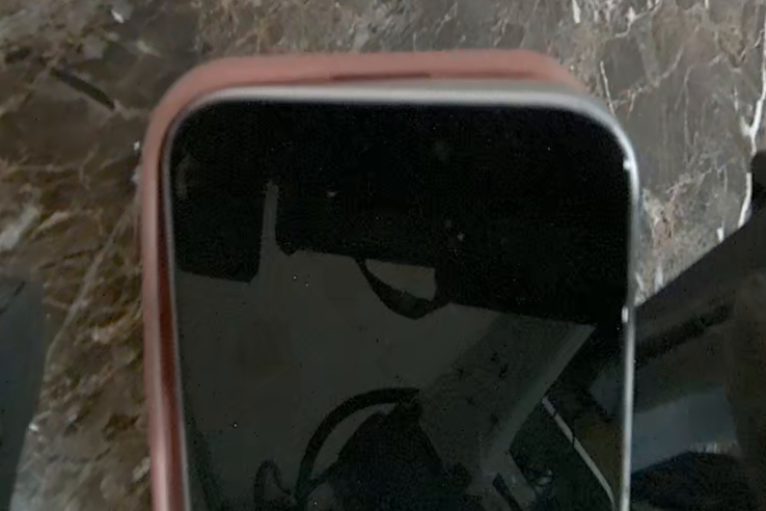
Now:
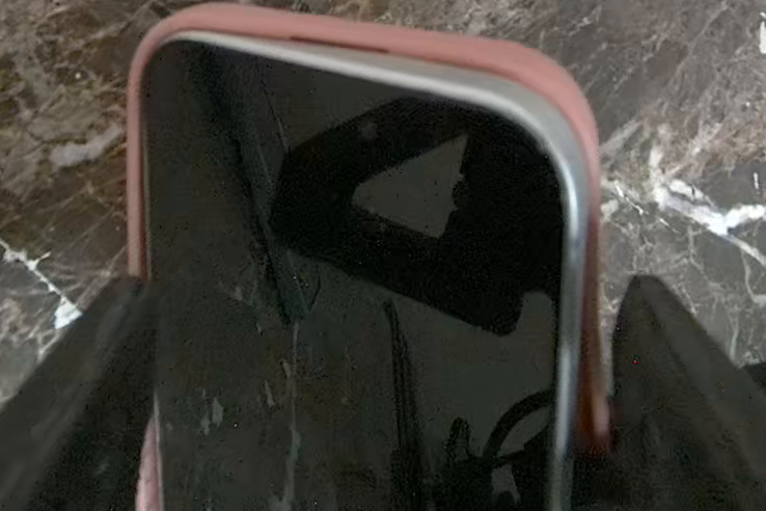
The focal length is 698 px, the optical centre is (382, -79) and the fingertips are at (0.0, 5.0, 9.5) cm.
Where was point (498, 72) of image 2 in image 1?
[528, 74]
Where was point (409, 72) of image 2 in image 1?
[467, 90]
